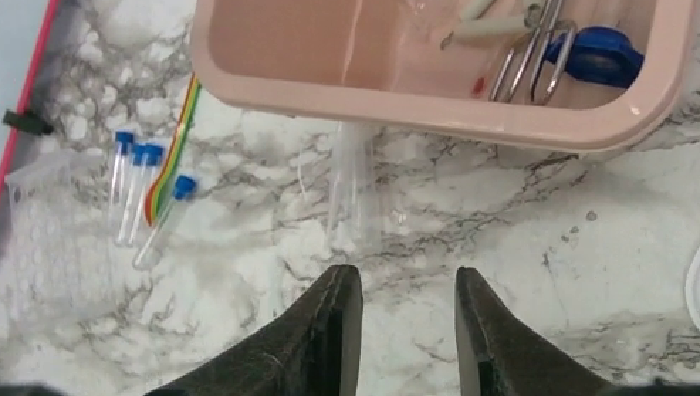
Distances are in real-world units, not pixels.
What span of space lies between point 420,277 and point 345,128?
113mm

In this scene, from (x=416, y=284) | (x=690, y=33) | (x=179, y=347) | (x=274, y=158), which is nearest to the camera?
(x=690, y=33)

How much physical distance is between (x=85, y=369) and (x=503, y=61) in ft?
1.360

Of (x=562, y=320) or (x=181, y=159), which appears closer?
(x=562, y=320)

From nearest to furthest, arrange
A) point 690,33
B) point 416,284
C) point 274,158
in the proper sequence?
point 690,33, point 416,284, point 274,158

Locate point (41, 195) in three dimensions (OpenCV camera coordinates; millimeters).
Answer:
(-270, -2, 582)

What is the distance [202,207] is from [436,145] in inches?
7.70

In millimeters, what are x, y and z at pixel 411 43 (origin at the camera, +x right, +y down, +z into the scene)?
(40, -99, 394)

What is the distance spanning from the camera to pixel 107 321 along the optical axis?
1.718 ft

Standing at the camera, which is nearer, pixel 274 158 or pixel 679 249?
pixel 679 249

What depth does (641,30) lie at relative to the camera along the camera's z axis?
31.0cm

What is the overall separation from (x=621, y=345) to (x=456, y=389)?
100mm

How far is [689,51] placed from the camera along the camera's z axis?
183mm

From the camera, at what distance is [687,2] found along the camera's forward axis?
0.182m

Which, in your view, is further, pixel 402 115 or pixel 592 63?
pixel 592 63

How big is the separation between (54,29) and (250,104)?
16.42 inches

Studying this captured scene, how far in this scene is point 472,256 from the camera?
14.29 inches

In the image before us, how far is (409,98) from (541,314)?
0.561 ft

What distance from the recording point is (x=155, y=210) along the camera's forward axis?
504mm

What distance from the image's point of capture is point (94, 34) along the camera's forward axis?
0.571 meters

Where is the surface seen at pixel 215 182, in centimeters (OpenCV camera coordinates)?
(-9.9, -1.2, 47.8)

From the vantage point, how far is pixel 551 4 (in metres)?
0.328

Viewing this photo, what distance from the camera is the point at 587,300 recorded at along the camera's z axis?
32.5cm
